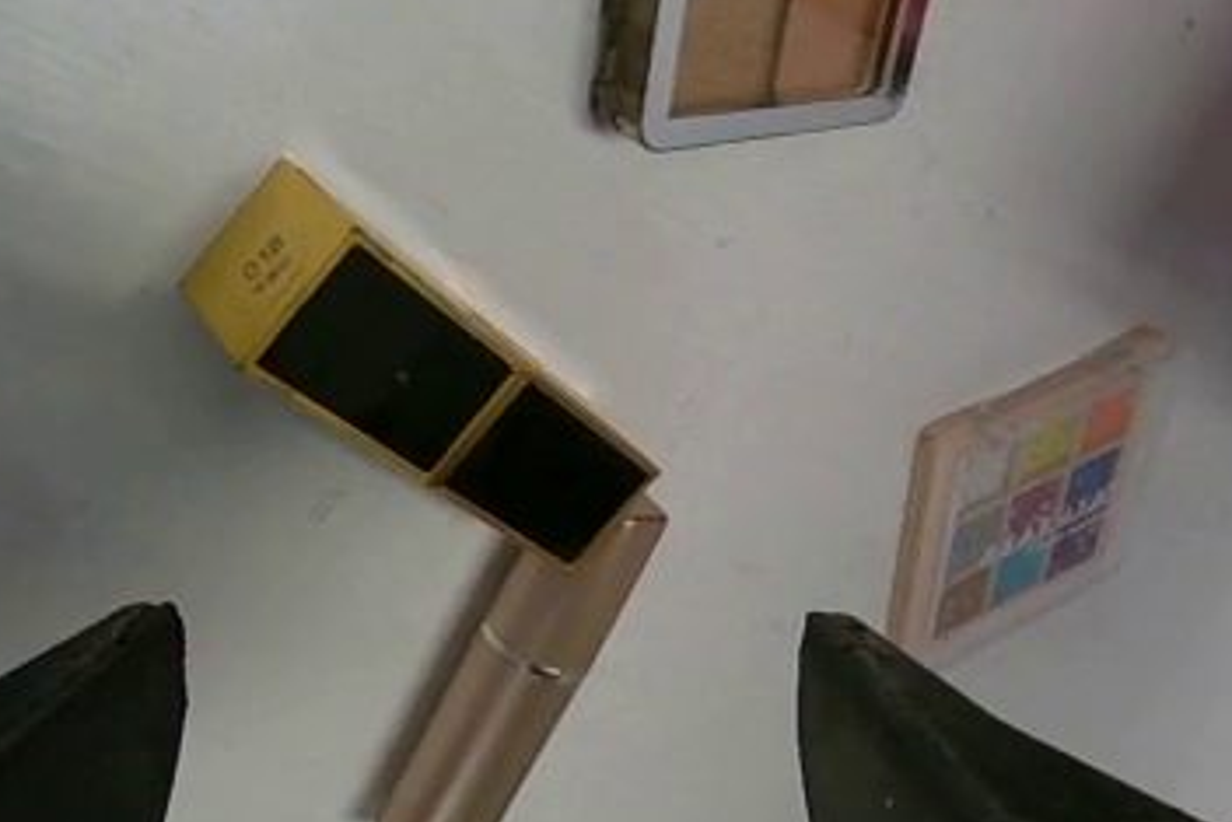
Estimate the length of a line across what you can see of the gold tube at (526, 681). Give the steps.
Actual size ≈ 2.0 cm
Endpoints: (468, 649), (566, 703)
Apparent size = √((566 - 468)² + (703 - 649)²) = 112 px
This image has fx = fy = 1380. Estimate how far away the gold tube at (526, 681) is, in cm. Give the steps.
Distance from the camera = focal length · actual size / apparent size = 1380 · 2.0 / 112 = 24.6 cm
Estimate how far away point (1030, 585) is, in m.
0.34
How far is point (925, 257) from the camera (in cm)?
25.6
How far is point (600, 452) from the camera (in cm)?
20.6
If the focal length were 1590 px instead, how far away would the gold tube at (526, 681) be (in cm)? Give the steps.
Distance from the camera = focal length · actual size / apparent size = 1590 · 2.0 / 112 = 28.4 cm
